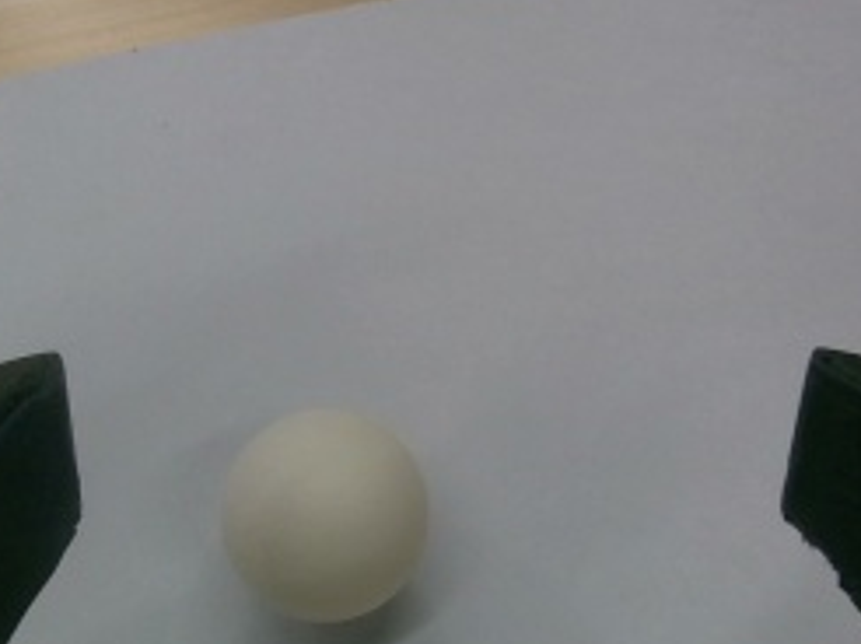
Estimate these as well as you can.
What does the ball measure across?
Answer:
3.7 centimeters
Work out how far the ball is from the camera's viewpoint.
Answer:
13.3 centimeters
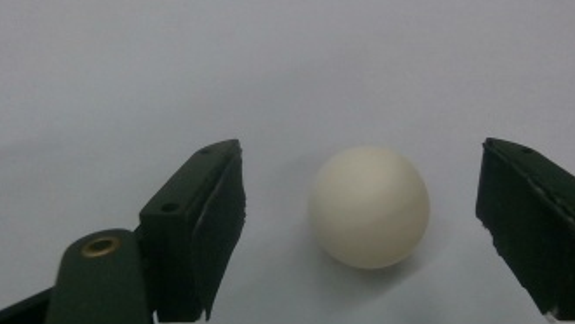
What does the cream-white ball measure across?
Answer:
3.8 centimeters
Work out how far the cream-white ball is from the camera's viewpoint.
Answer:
11.2 centimeters
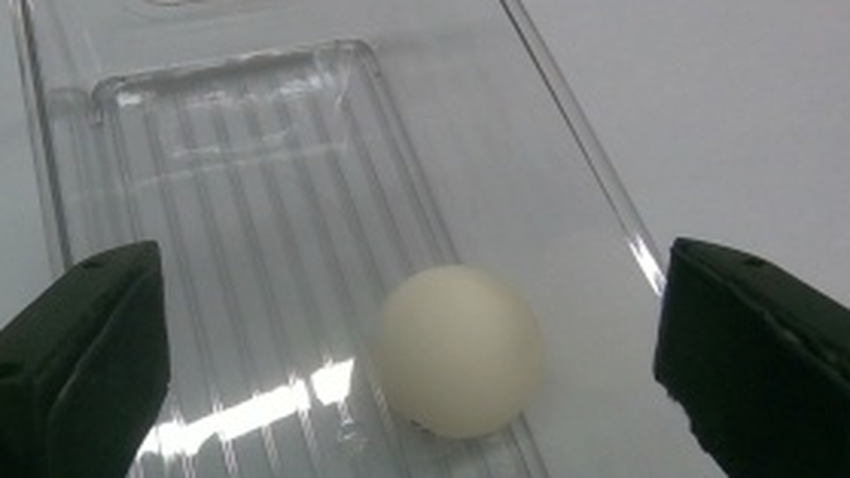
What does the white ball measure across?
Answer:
3.9 centimeters
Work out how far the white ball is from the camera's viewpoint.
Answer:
14.4 centimeters
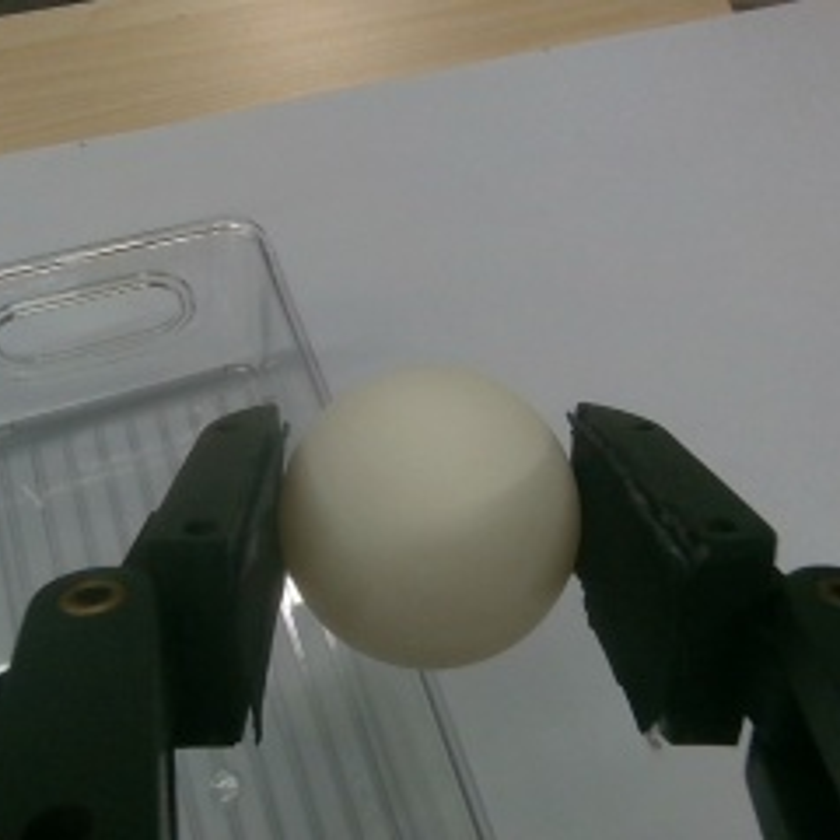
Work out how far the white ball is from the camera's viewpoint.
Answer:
8.6 centimeters
